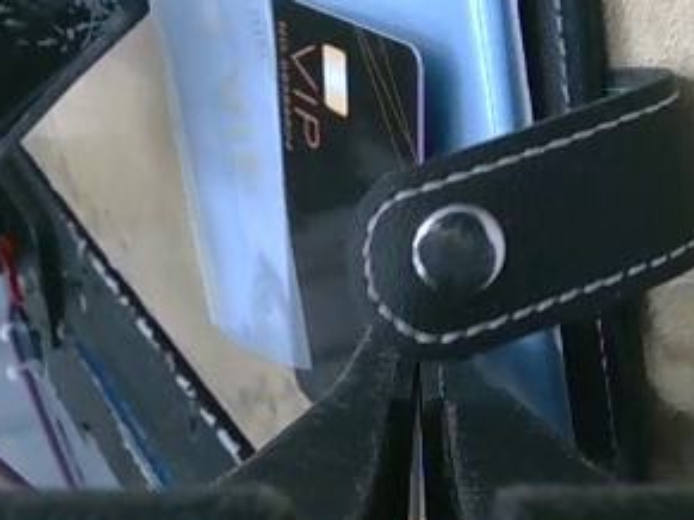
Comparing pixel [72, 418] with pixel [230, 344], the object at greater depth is pixel [72, 418].
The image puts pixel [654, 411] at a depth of 12.9 centimetres.
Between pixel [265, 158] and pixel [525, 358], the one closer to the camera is pixel [525, 358].
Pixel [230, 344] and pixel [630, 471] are 16.8 centimetres apart.
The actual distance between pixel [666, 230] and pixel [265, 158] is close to 10.6 centimetres.
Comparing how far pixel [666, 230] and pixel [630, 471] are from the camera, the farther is pixel [630, 471].
